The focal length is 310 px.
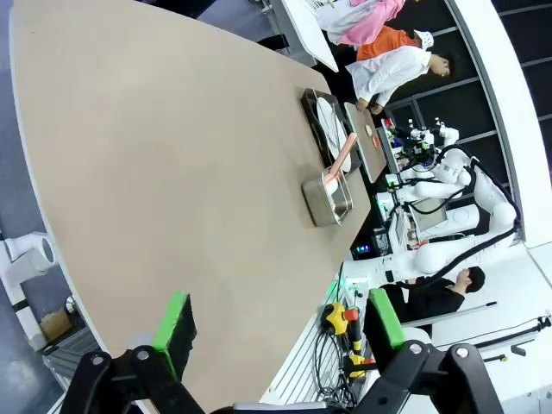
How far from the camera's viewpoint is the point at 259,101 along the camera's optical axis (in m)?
0.62

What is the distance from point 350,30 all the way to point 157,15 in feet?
6.74

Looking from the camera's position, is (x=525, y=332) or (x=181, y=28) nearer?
(x=181, y=28)

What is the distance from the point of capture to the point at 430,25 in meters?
3.82

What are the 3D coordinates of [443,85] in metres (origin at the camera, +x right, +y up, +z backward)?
(2.556, 1.913, -4.021)

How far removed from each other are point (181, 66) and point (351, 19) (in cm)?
208.7

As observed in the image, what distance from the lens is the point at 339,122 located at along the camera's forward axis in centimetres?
107.3

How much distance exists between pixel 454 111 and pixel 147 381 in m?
5.08

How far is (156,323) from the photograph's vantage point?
0.29 m

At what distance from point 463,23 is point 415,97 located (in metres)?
1.48

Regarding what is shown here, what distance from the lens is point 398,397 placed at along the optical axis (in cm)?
7.8

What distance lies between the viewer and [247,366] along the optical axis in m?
0.38

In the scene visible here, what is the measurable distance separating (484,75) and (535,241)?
2525mm

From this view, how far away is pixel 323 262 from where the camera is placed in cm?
68.5

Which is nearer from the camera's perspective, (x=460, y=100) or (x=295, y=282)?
(x=295, y=282)

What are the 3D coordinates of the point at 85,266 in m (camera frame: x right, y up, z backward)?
(-0.167, -0.048, -0.239)

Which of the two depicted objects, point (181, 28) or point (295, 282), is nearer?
point (181, 28)

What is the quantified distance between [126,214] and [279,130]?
44.2cm

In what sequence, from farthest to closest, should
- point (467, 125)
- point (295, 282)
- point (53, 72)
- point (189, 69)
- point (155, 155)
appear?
point (467, 125), point (295, 282), point (189, 69), point (155, 155), point (53, 72)

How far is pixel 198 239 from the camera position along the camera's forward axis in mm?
376

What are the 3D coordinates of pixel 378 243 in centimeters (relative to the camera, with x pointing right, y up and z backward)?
(89.1, -27.7, -261.4)

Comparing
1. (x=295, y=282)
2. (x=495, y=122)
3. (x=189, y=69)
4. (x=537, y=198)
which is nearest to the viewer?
(x=189, y=69)

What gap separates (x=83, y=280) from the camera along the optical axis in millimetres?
233
